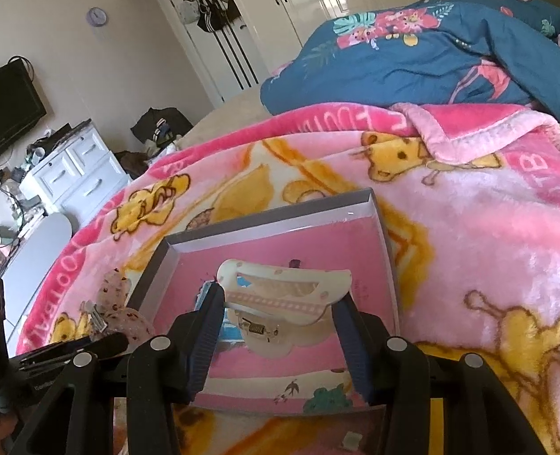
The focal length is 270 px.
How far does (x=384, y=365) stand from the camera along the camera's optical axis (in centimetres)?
6.6

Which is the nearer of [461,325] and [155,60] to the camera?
[461,325]

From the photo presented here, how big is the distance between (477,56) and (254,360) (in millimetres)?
604

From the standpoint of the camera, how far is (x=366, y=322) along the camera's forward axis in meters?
0.09

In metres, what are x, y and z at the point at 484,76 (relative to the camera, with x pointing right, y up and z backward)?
(0.389, 0.285, -0.348)

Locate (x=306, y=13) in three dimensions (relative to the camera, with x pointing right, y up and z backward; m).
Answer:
(0.238, 1.897, -1.862)

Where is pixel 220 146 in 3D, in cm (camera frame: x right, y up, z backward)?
(-14.6, 19.9, -64.0)

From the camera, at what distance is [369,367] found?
6.6 cm

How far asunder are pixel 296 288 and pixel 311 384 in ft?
0.43

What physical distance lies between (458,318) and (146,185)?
71.0 centimetres

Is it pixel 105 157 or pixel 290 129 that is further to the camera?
pixel 105 157

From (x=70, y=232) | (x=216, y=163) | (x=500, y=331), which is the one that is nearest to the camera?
(x=500, y=331)

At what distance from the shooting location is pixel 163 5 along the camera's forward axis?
7.438 ft

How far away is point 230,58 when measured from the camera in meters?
2.79

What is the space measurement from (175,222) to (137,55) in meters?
2.55

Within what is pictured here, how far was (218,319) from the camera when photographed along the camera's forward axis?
104 millimetres

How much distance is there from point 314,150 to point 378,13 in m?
0.38

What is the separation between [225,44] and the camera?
2654 mm

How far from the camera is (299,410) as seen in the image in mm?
180

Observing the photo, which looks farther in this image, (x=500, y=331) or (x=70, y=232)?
(x=70, y=232)

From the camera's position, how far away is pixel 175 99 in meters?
2.54

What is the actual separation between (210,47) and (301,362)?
3479 mm

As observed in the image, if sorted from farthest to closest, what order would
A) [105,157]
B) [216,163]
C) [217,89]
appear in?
1. [217,89]
2. [105,157]
3. [216,163]
